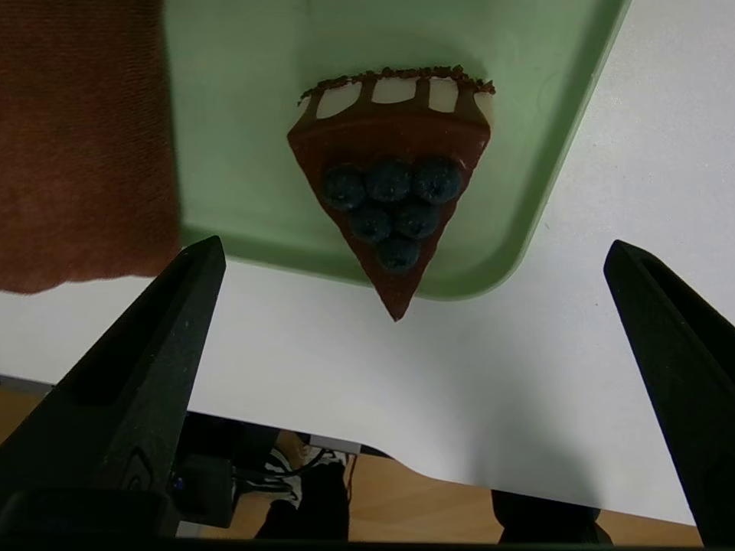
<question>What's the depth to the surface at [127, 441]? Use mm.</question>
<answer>The depth is 76 mm.</answer>
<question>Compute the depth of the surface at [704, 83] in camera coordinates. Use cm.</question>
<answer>It's roughly 19.3 cm from the lens.</answer>
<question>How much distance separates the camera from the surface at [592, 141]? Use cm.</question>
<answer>I'd estimate 20.9 cm.</answer>
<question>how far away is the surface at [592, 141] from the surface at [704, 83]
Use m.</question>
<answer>~0.044 m</answer>
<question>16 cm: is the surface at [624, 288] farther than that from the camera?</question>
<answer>no</answer>
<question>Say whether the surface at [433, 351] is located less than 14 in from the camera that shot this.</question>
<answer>yes</answer>
